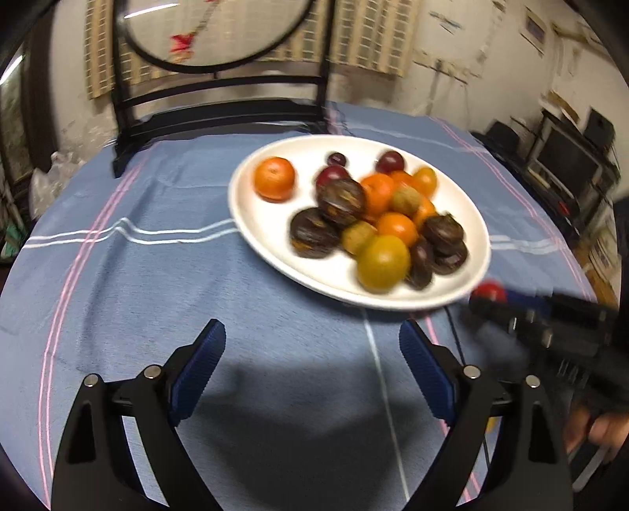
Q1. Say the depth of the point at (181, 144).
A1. about 31.8 cm

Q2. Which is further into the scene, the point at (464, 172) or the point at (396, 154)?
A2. the point at (464, 172)

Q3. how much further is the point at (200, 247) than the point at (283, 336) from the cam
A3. about 4.1 cm

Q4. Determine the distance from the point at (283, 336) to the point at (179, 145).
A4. about 34.3 cm

